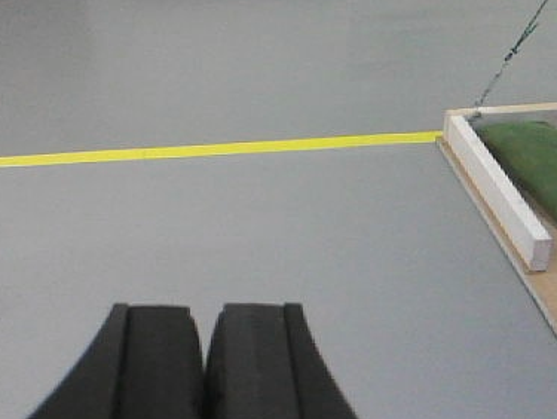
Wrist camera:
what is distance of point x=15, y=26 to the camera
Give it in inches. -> 104.5 inches.
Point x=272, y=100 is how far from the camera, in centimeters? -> 214.5 centimeters.
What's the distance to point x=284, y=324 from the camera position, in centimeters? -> 12.8 centimeters.
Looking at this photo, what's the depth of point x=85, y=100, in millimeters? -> 2161 millimeters.
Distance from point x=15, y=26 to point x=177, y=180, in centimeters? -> 128.7 centimeters.
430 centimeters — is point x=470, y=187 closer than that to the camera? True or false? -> True.
